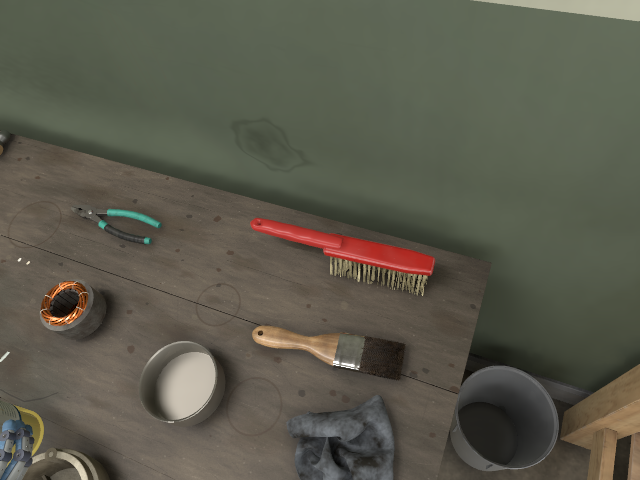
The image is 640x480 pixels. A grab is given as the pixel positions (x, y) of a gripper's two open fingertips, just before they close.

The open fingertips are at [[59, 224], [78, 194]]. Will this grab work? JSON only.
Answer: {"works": false, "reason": "slips"}

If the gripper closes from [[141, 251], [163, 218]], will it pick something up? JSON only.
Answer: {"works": false, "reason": "off_balance"}

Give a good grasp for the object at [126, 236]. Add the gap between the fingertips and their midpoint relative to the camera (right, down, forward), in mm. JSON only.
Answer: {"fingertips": [[101, 237], [121, 207]], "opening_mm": 67, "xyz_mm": [-370, -31, 880]}

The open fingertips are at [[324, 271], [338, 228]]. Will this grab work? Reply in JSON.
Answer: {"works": true}

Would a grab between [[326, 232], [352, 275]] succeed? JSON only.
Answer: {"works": true}

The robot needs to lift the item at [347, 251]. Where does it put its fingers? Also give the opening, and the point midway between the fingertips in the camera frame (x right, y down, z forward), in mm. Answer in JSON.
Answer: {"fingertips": [[340, 272], [353, 233]], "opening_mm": 70, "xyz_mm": [41, 19, 752]}

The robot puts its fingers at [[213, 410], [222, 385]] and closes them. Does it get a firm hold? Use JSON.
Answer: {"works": false, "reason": "too_narrow"}

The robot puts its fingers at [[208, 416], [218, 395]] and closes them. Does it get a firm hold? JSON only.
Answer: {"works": false, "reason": "too_narrow"}

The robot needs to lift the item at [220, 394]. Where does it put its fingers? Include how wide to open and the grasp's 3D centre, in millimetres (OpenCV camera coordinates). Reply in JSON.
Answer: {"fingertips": [[206, 396], [225, 408]], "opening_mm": 33, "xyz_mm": [-145, 225, 687]}

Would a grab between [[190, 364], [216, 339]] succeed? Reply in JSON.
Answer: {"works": true}

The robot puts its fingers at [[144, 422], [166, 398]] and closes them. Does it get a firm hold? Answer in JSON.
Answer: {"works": true}

